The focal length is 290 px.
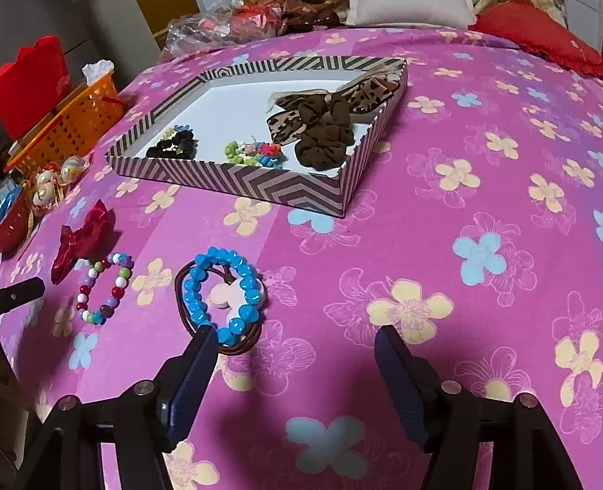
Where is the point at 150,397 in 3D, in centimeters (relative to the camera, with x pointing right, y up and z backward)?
(-4.4, -4.4, -6.6)

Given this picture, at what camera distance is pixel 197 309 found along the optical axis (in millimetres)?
164

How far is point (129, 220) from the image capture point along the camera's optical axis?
0.254m

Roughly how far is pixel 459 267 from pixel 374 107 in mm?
153

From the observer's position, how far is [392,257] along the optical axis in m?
0.165

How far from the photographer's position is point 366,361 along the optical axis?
0.435ft

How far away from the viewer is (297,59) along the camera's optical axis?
32.1cm

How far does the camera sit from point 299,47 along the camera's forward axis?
48.8 centimetres

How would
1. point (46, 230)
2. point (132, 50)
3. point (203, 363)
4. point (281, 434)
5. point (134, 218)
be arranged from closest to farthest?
point (203, 363) < point (281, 434) < point (134, 218) < point (46, 230) < point (132, 50)

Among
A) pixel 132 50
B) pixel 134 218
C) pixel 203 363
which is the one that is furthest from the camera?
pixel 132 50

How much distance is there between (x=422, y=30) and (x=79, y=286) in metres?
0.747

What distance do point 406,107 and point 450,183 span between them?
0.124 metres

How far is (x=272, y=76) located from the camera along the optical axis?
357 mm

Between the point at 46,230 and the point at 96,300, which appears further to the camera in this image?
the point at 46,230

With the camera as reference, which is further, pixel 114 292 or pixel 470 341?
pixel 114 292

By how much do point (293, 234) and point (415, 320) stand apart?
9.6cm

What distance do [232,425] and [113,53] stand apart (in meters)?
1.926

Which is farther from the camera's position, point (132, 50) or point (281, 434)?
point (132, 50)

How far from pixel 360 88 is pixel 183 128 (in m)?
0.230

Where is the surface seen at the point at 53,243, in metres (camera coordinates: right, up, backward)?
(-0.341, 0.007, -0.283)

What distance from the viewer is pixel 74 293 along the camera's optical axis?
0.213m

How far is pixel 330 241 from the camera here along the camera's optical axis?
0.182 m

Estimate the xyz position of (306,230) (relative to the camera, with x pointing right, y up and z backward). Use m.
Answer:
(0.003, 0.009, -0.192)
